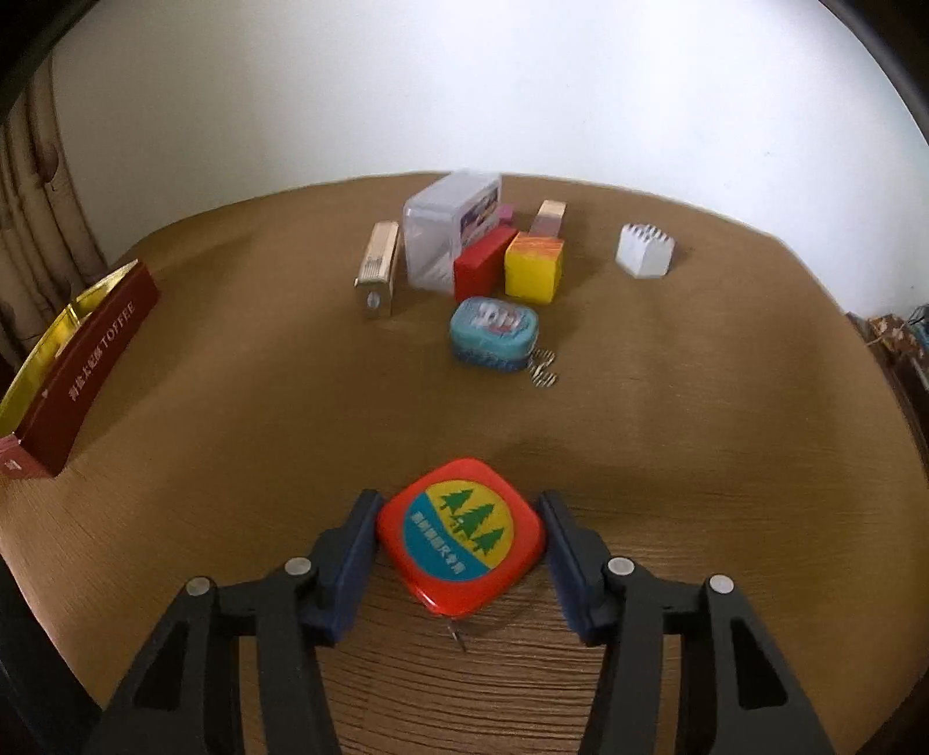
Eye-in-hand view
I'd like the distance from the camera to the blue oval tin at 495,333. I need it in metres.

Approximately 0.166 m.

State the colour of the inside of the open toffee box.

gold

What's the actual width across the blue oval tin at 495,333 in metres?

0.042 m

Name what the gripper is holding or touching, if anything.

a red tape measure

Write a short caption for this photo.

Gripper at work above a cluttered wooden table

